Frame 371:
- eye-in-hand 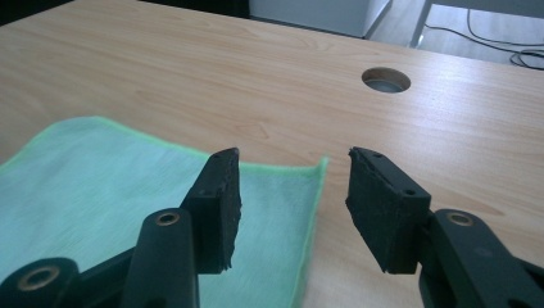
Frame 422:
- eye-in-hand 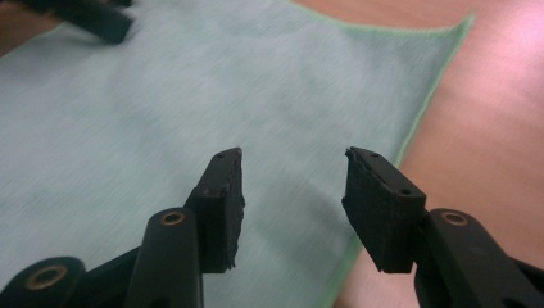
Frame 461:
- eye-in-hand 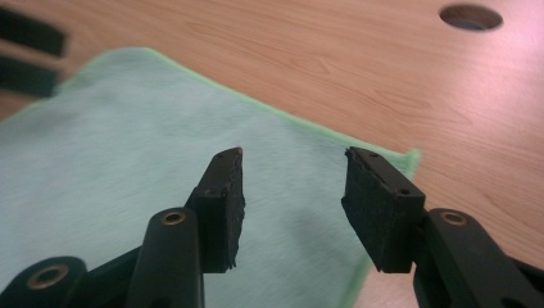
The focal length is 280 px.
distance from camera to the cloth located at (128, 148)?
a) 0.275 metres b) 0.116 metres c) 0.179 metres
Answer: c
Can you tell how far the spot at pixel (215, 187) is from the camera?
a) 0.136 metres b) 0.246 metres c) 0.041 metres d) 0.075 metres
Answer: d
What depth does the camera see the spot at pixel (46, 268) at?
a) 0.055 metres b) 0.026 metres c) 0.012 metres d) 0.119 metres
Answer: a
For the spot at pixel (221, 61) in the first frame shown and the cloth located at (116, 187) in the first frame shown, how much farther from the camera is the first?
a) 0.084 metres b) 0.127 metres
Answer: b
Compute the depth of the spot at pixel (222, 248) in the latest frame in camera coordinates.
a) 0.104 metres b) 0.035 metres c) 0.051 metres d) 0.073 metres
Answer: d
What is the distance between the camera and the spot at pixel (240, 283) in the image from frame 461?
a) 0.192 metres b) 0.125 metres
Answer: b
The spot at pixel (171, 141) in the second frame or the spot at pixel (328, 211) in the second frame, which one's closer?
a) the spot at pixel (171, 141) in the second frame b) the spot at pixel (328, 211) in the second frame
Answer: b
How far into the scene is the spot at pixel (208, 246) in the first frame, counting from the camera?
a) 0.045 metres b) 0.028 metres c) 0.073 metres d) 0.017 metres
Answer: c
